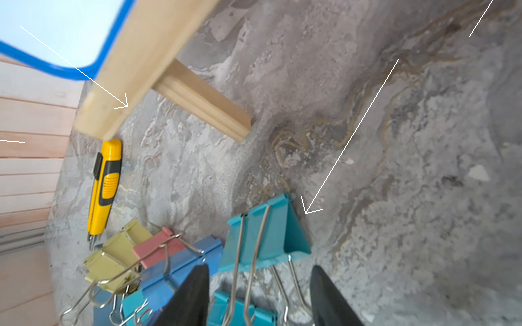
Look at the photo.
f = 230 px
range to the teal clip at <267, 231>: 13.4 cm.
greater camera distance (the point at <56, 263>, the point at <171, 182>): The point at <56, 263>.
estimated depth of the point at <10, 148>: 43.1 cm.
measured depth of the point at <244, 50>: 15.4 cm.
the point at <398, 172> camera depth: 10.4 cm.
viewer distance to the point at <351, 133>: 11.5 cm.
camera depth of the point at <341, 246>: 12.3 cm.
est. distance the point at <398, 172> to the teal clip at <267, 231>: 7.3 cm.
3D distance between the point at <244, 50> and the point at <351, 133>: 9.1 cm.
